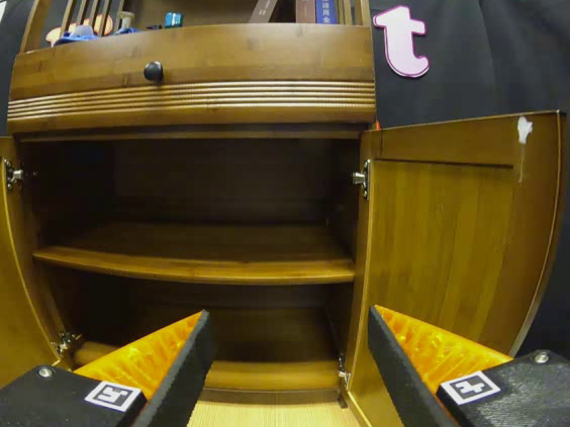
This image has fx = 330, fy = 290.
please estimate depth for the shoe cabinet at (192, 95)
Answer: About 14.9in from the camera.
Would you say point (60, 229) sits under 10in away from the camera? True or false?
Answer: False
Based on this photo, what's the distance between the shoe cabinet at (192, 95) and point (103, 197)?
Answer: Roughly 20.2in in a straight line.
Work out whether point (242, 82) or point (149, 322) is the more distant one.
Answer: Farther: point (149, 322)
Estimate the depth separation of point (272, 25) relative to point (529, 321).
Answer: by 8.4in
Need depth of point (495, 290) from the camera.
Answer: It's 7.3in away.
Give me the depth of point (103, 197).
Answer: About 28.9in.
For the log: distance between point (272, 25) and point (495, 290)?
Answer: Somewhere around 16.8in.
